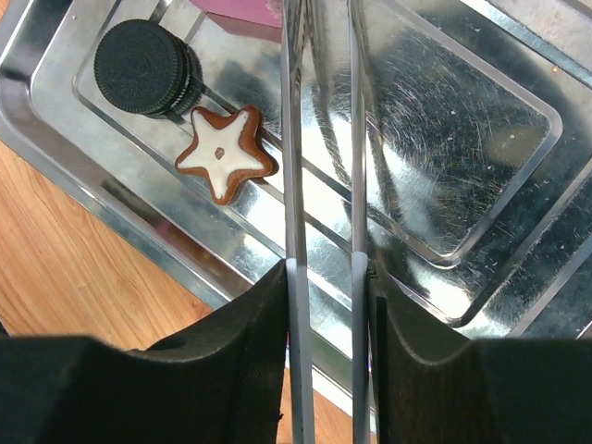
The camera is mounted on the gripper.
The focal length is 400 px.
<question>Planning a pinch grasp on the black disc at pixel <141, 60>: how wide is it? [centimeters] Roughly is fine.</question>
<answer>Somewhere near 5 cm.</answer>
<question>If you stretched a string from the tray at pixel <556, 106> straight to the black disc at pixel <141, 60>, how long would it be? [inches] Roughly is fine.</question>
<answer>My estimate is 8 in.</answer>
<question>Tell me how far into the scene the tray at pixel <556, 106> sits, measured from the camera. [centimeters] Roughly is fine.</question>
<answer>The depth is 18 cm.</answer>
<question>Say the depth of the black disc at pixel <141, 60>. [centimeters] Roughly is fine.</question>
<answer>I'd say 19 cm.</answer>
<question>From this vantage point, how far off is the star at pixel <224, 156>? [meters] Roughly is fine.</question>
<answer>It's about 0.19 m away.</answer>
